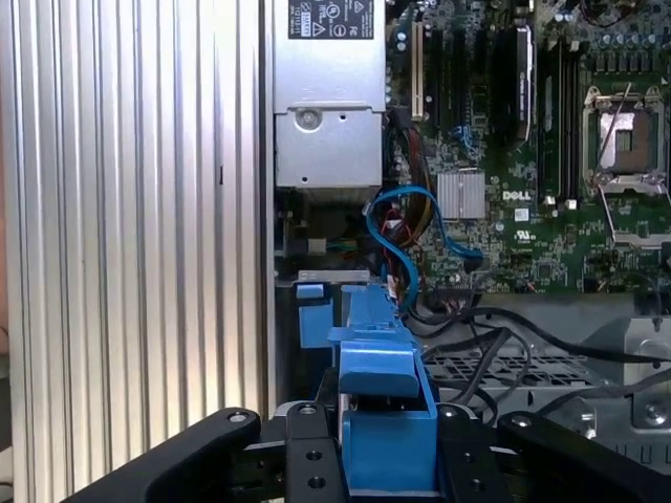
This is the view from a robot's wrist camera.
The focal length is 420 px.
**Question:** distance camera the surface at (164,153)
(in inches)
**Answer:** 16in

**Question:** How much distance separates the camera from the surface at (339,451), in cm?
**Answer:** 10cm

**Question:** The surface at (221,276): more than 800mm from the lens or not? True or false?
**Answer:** false

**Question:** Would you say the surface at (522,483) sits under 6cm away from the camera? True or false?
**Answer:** false

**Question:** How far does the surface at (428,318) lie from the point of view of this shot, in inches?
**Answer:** 15in

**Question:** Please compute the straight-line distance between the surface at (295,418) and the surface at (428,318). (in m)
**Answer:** 0.29m

